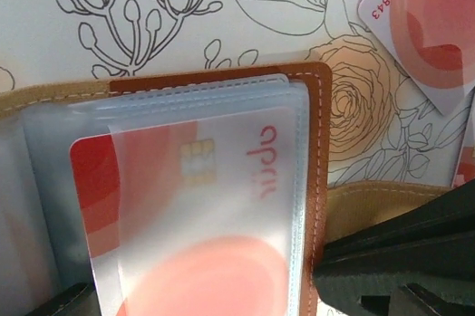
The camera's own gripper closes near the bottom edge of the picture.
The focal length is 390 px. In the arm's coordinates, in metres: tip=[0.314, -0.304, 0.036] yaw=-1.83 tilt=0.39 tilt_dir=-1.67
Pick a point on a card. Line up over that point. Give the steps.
Card: pixel (450, 4)
Where the gripper would land: (232, 276)
Error right in the picture: about 0.075 m
Error up in the picture: about 0.067 m
Picture right, in the arm's axes = (cos(yaw), sin(yaw)) = (cos(-1.83), sin(-1.83)) = (-0.256, -0.967)
Picture up, in the arm's axes = (-sin(yaw), cos(yaw)) = (0.967, -0.256)
Move = error right * picture right + error up * picture up = 0.075 * (-0.256, -0.967) + 0.067 * (0.967, -0.256) = (0.046, -0.090) m
Target = tip + move = (0.314, -0.304) + (0.046, -0.090) = (0.360, -0.394) m
Distance to move = sqrt(0.046^2 + (-0.090)^2) = 0.101 m
Lined up already (within 0.02 m)? 0.101 >= 0.02, so no
